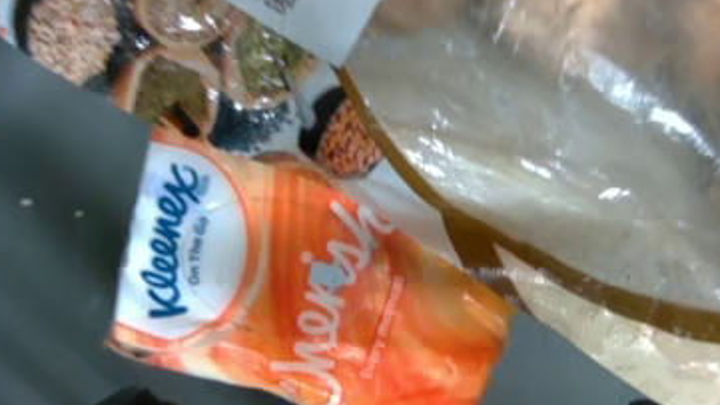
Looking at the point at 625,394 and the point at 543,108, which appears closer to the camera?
the point at 543,108

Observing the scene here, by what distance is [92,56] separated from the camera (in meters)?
0.113

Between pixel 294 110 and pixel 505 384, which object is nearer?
pixel 294 110

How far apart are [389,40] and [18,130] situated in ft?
0.303

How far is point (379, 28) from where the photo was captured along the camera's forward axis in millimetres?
101

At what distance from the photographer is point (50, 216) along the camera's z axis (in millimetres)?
153

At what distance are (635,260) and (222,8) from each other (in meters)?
0.081

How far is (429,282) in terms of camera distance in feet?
0.404

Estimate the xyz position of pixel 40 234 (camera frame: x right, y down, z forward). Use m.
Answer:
(-0.074, 0.007, 0.155)

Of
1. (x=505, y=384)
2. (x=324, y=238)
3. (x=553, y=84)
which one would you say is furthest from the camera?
(x=505, y=384)

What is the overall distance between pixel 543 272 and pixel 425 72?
1.65 inches

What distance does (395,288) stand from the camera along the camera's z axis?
0.123 metres

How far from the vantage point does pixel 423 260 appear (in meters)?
0.123

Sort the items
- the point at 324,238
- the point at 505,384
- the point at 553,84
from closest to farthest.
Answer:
the point at 553,84 < the point at 324,238 < the point at 505,384

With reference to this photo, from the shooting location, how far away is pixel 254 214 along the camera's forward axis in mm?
122

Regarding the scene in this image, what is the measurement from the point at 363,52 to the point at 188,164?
42 millimetres

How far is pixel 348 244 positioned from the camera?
122 mm

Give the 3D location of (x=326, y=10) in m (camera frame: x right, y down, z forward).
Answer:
(-0.005, -0.030, 0.101)

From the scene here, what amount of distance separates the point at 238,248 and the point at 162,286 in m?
0.018

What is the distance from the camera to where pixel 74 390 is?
0.529 feet

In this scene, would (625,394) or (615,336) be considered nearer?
(615,336)

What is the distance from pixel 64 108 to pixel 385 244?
0.256 ft

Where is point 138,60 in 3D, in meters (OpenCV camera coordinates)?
(-0.037, -0.024, 0.111)
